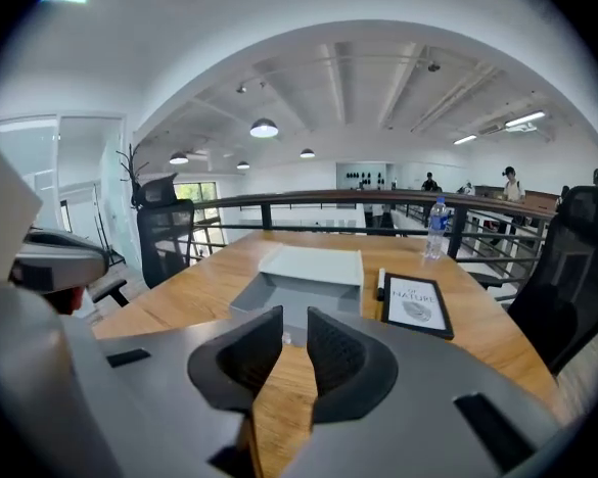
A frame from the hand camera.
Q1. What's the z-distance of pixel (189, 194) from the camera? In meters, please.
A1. 5.393 m.

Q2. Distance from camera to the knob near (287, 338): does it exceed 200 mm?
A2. Yes.

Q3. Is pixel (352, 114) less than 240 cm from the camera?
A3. No.

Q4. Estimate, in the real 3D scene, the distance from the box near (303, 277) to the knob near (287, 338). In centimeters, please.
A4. 13.2 cm.

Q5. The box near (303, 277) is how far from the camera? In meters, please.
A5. 0.335 m.

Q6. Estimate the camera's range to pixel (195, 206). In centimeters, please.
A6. 127.1 cm.

